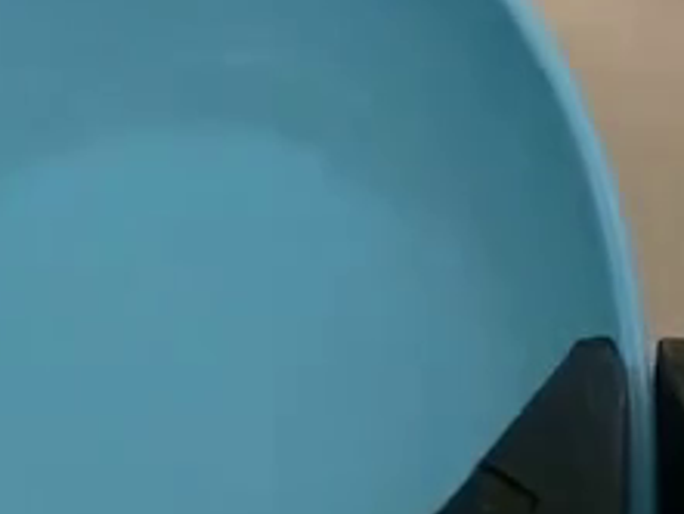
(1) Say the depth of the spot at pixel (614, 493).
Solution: 0.070 m
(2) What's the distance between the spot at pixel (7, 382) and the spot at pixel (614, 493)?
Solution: 0.133 m
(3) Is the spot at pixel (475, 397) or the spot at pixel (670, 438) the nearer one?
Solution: The spot at pixel (670, 438)
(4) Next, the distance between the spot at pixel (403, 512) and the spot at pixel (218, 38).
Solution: 0.087 m
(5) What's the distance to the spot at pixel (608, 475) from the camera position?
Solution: 0.072 m
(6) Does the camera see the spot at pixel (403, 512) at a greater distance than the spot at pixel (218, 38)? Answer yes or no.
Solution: No
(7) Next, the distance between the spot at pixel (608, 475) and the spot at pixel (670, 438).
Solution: 0.018 m
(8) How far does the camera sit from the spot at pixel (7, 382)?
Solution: 0.181 m
